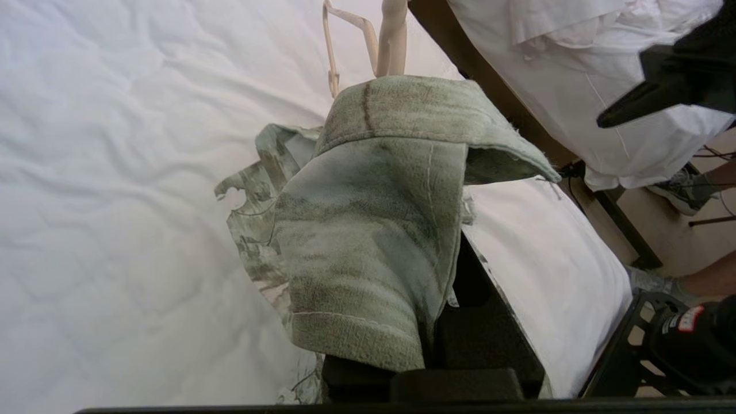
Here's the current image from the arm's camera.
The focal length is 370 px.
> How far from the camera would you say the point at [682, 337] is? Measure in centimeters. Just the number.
45.1
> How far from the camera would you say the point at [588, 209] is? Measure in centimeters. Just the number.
143.1
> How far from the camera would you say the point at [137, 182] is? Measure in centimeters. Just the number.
40.2
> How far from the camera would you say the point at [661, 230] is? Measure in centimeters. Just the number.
151.5
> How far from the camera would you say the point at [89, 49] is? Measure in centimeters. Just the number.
44.2
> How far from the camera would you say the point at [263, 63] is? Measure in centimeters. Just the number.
49.6
